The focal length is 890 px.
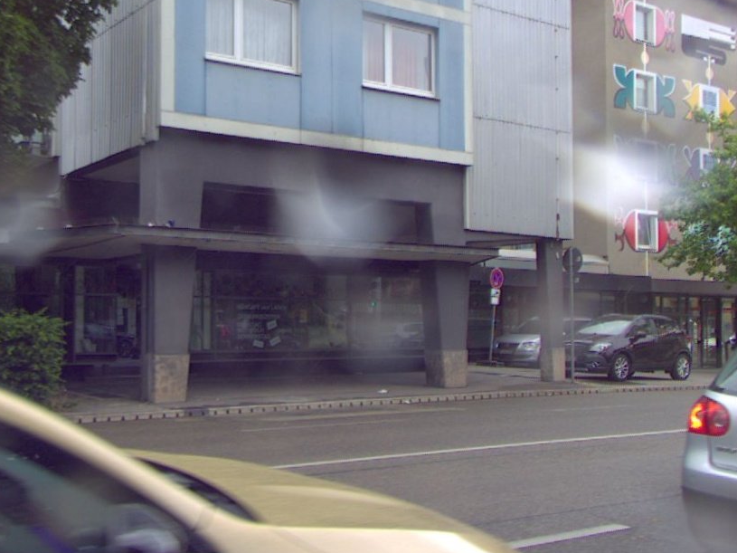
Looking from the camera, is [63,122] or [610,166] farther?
[610,166]

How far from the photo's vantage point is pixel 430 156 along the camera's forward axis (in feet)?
65.0

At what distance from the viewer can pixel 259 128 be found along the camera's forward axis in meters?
16.5

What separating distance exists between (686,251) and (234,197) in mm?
18482

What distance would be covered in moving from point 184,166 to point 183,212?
2.61 ft

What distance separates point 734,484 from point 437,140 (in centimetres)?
1482

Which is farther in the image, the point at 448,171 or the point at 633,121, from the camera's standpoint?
the point at 633,121

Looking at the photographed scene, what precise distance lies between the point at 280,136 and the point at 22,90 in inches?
210

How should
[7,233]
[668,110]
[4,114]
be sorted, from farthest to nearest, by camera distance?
[668,110] → [7,233] → [4,114]

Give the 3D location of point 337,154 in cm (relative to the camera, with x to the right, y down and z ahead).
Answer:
(-68, -233, 1807)

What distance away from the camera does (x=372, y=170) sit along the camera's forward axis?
18791 millimetres

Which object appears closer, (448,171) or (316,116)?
(316,116)

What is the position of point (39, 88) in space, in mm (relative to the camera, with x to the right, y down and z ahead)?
(-5191, -2885, 13438)

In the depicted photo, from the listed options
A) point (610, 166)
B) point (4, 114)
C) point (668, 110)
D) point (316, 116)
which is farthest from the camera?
point (668, 110)

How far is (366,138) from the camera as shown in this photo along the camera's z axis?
60.1 ft

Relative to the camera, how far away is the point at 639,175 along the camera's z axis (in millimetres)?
39880

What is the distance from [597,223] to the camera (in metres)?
38.3

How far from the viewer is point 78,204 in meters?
18.7

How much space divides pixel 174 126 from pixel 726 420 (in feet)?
39.0

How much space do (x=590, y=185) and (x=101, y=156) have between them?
25568 millimetres

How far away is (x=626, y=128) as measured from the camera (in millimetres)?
39499

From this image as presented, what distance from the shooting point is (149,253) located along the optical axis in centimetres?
1526

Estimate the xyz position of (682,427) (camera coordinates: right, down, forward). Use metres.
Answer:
(1.78, 0.85, 5.68)
